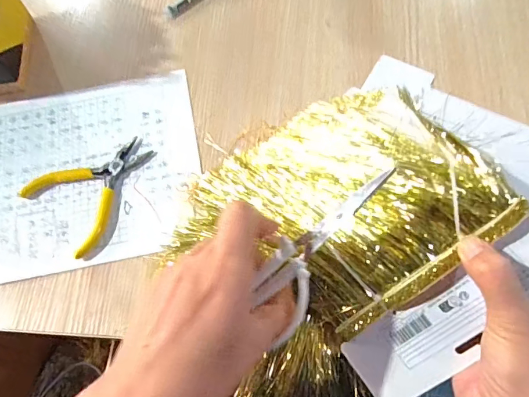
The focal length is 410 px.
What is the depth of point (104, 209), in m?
0.366
